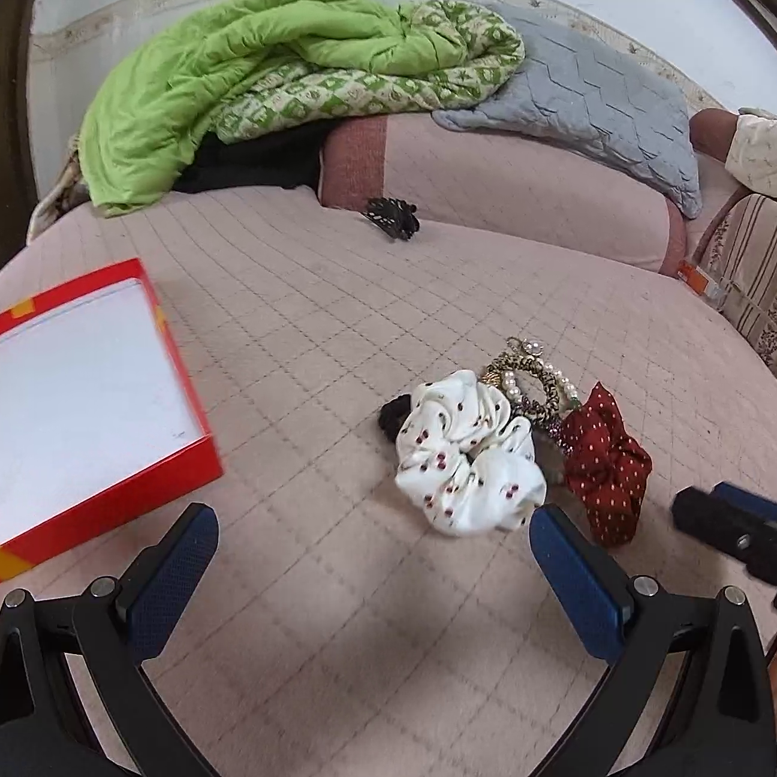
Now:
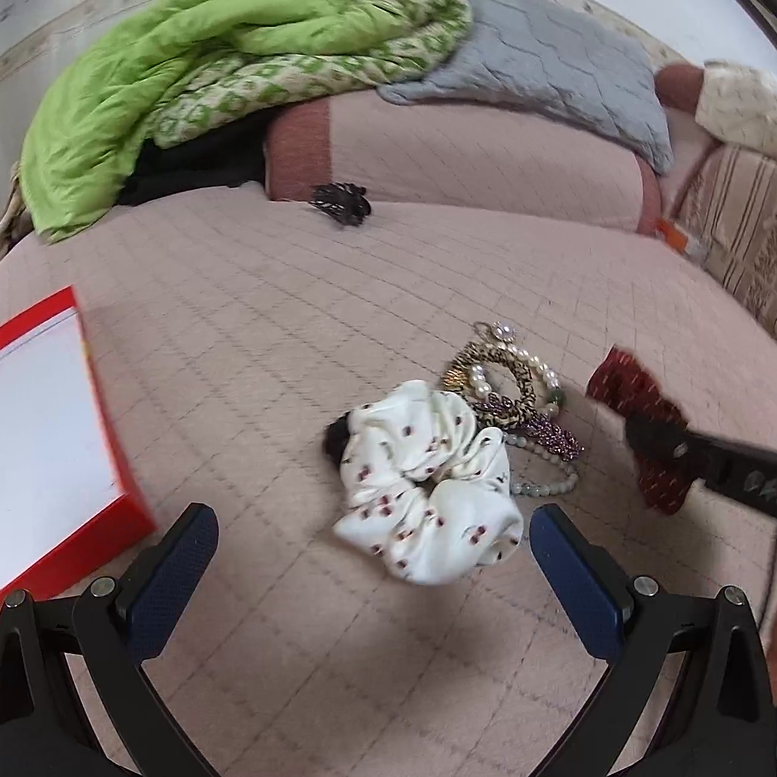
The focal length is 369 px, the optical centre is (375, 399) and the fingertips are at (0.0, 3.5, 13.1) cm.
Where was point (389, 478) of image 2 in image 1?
[442, 444]
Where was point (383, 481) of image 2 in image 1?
[437, 446]
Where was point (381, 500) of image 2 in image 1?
[437, 457]
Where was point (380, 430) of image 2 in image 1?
[438, 404]
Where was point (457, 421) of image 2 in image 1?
[496, 407]
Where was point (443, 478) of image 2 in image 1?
[482, 450]
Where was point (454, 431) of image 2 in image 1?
[494, 414]
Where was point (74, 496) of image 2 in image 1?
[138, 441]
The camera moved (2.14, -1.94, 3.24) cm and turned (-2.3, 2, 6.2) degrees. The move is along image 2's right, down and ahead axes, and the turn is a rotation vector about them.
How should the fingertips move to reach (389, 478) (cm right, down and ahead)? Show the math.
In image 1: (442, 444)
Lens distortion: small
Corrected for the turn = (442, 444) rotated by (2.3, -2, -6.2) degrees = (432, 422)
Shift in y = 422 − 478 = -56 px
Pixels from centre = 422 − 399 = 23 px
Depth = (focal length × move down − pixels from centre × move ahead) ÷ shift = (369 × (-1.94) − 23 × 3.24) ÷ (-56) = (-715.86 − 74.52) ÷ (-56) = -790.38 ÷ (-56) = 14.1 cm
Right of the camera = (x − centre x) × depth ÷ focal length = (389 − 375) × 14.1 ÷ 369 = 0.5 cm
Down from the camera = (y − centre y) × depth ÷ focal length = (478 − 399) × 14.1 ÷ 369 = 3.0 cm
From the fingertips = (right, down, depth) − fingertips = (0.5, 3.0, 14.1) − (0.0, 3.5, 13.1) = (0.5, -0.5, 1.0) cm
Would the fingertips close on that exact spot? maybe
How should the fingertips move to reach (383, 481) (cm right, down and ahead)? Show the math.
In image 1: (437, 446)
Lens distortion: small
Corrected for the turn = (437, 446) rotated by (2.3, -2, -6.2) degrees = (427, 425)
Shift in y = 425 − 481 = -56 px
Pixels from centre = 425 − 399 = 26 px
Depth = (focal length × move down − pixels from centre × move ahead) ÷ shift = (369 × (-1.94) − 26 × 3.24) ÷ (-56) = (-715.86 − 84.24) ÷ (-56) = -800.1 ÷ (-56) = 14.3 cm
Right of the camera = (x − centre x) × depth ÷ focal length = (383 − 375) × 14.3 ÷ 369 = 0.3 cm
Down from the camera = (y − centre y) × depth ÷ focal length = (481 − 399) × 14.3 ÷ 369 = 3.2 cm
From the fingertips = (right, down, depth) − fingertips = (0.3, 3.2, 14.3) − (0.0, 3.5, 13.1) = (0.3, -0.3, 1.2) cm
Would the fingertips close on that exact spot? maybe
